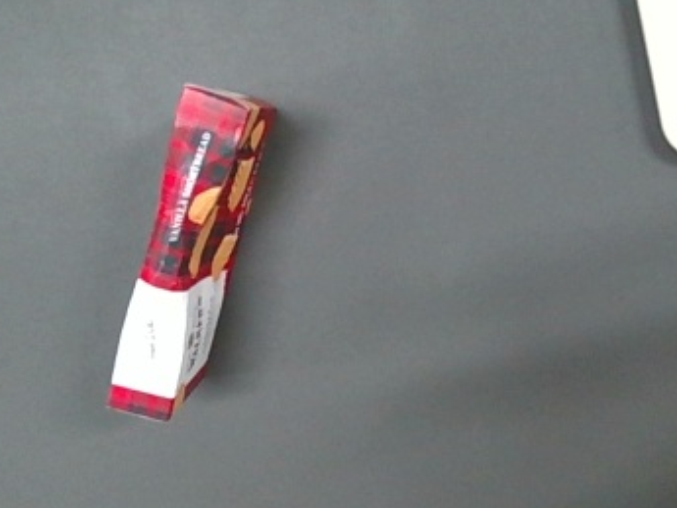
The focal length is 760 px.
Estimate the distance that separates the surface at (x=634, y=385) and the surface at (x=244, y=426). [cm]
30.8 cm
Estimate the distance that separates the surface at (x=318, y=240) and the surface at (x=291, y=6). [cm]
16.0 cm
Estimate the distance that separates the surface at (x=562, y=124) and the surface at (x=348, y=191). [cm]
15.9 cm
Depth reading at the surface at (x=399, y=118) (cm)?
55.3 cm
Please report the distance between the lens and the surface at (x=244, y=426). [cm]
59.2 cm
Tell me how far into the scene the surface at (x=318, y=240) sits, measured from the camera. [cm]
56.8 cm
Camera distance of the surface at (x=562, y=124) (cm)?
54.4 cm
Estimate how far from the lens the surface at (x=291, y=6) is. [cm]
54.2 cm
